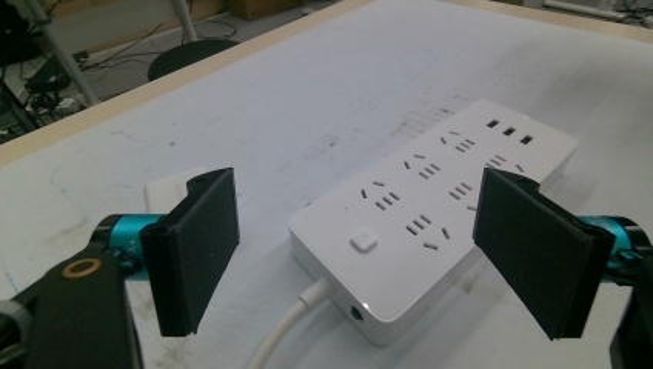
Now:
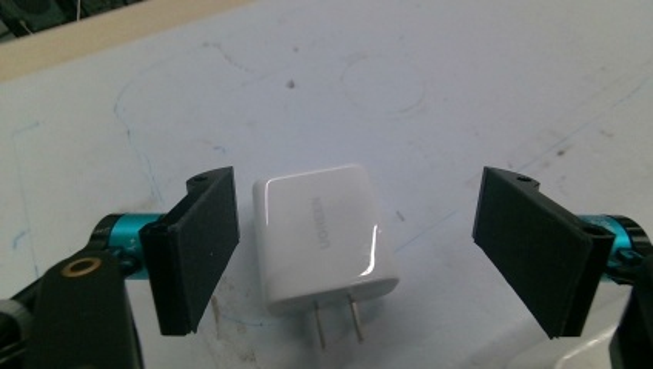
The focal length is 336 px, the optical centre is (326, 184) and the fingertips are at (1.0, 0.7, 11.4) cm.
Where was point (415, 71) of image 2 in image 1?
[250, 121]
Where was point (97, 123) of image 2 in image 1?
[40, 190]
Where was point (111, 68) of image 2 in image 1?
[47, 158]
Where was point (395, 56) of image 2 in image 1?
[237, 115]
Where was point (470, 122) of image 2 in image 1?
[281, 140]
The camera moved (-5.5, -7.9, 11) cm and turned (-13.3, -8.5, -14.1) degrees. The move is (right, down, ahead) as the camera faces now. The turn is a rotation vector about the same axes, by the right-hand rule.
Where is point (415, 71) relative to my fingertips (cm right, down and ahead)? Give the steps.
In image 1: (250, 121)
Lens distortion: small
With the camera's turn undone = (250, 121) rotated by (13.3, 8.5, 14.1) degrees = (325, 26)
Disparity in x = 325 - 415 = -90 px
Pixels from centre = 325 - 326 = -1 px
Depth = (focal length * move right - pixels from centre * move ahead) / disparity = (336 * (-5.5) - (-1) * 11) / (-90) = (-1848 - (-11)) / (-90) = -1837 / (-90) = 20.4 cm
Right of the camera = (x - centre x) * depth / focal length = (415 - 326) * 20.4 / 336 = 5.4 cm
Down from the camera = (y - centre y) * depth / focal length = (71 - 184) * 20.4 / 336 = -6.9 cm
Offset = (right, down, depth) - fingertips = (5.4, -6.9, 20.4) - (1.0, 0.7, 11.4) = (4.4, -7.6, 9.0) cm
Between the fingers? no
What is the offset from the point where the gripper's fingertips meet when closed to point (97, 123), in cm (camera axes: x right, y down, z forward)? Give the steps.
In image 1: (40, 190)
Lens distortion: small
With the camera's turn undone = (40, 190) rotated by (13.3, 8.5, 14.1) degrees = (122, 54)
Disparity in y = 54 - 123 = -69 px
Pixels from centre = 54 - 184 = -130 px
Depth = (focal length * move down - pixels from centre * move ahead) / disparity = (336 * (-7.9) - (-130) * 11) / (-69) = (-2654.4 - (-1430)) / (-69) = -1224.4 / (-69) = 17.7 cm
Right of the camera: about -12.2 cm
Down from the camera: about -3.3 cm
Offset = (right, down, depth) - fingertips = (-12.2, -3.3, 17.7) - (1.0, 0.7, 11.4) = (-13.2, -4.0, 6.3) cm
Between the fingers? no
